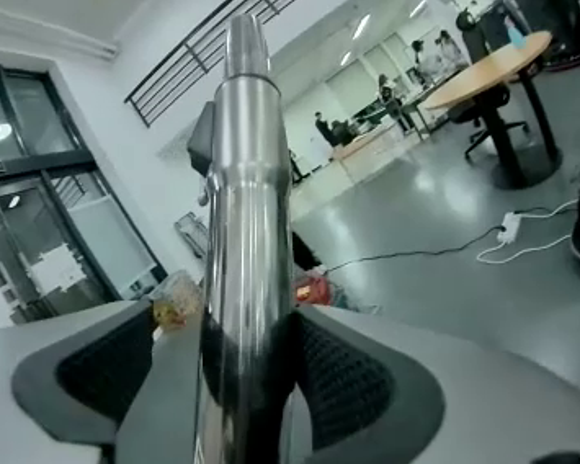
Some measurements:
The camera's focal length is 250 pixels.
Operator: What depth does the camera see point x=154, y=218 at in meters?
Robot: 3.26
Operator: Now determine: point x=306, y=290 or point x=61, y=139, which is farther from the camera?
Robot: point x=61, y=139
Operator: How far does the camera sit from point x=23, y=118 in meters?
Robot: 1.91
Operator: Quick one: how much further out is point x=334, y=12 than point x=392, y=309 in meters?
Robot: 1.53
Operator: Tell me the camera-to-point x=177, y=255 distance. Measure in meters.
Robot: 3.41
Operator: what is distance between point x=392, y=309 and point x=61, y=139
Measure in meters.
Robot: 4.49
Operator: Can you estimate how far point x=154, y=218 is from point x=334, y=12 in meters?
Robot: 4.23
